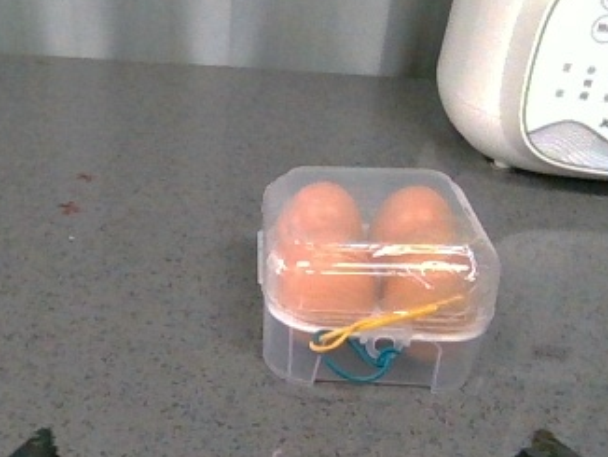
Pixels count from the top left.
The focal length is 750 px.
<question>So how far is the spot at pixel x=60, y=193 from the spot at pixel x=71, y=4?
A. 7 inches B. 13 inches C. 9 inches</question>
<answer>B</answer>
<question>So how far is the spot at pixel x=426, y=411 from the spot at pixel x=306, y=239?
A. 6 inches B. 4 inches</question>
<answer>B</answer>
<question>So how far is the spot at pixel x=414, y=405 from the spot at pixel x=183, y=385?
A. 1 inch B. 7 inches C. 4 inches D. 2 inches</question>
<answer>C</answer>
